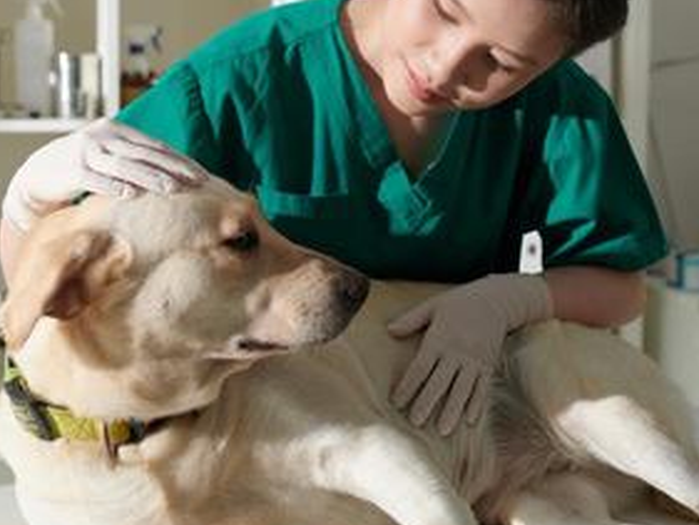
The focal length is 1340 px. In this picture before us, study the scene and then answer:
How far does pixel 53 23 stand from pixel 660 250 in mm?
1956

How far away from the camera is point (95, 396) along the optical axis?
930 mm

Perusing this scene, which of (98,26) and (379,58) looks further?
(98,26)

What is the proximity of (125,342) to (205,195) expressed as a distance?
12cm

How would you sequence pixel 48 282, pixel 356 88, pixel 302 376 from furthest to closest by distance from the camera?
1. pixel 356 88
2. pixel 302 376
3. pixel 48 282

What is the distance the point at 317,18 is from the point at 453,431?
1.37ft

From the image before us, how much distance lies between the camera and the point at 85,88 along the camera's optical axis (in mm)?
2805

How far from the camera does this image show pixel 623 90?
116 inches

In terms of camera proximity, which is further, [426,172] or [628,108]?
[628,108]

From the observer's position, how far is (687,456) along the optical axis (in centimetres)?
111

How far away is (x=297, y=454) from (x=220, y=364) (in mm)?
97

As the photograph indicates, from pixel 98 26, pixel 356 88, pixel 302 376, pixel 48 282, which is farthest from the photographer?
pixel 98 26

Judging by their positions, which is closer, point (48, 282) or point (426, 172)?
point (48, 282)

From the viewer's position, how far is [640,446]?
111 cm

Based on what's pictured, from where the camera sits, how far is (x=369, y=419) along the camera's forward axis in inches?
40.3

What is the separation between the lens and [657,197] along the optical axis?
338 centimetres

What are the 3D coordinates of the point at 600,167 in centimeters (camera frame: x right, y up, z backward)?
(24, 9, -128)

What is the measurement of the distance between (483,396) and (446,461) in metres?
0.07

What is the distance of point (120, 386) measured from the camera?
3.03 feet

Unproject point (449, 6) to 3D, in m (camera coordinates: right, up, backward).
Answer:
(0.08, 0.21, -1.07)

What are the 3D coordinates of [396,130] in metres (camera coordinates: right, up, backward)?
(0.04, 0.12, -1.26)

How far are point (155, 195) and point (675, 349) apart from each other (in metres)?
2.24

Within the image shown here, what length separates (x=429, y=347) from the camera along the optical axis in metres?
1.16
